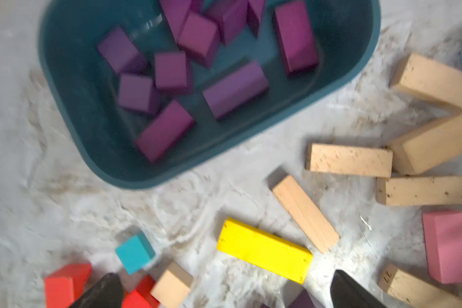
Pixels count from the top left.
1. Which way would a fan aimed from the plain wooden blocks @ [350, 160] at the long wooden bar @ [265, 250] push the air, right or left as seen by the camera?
left
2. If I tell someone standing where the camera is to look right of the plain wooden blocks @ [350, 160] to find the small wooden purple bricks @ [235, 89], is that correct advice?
no
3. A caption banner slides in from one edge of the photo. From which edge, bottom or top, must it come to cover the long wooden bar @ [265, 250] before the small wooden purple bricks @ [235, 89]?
bottom
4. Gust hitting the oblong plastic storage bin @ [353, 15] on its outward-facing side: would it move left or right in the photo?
left
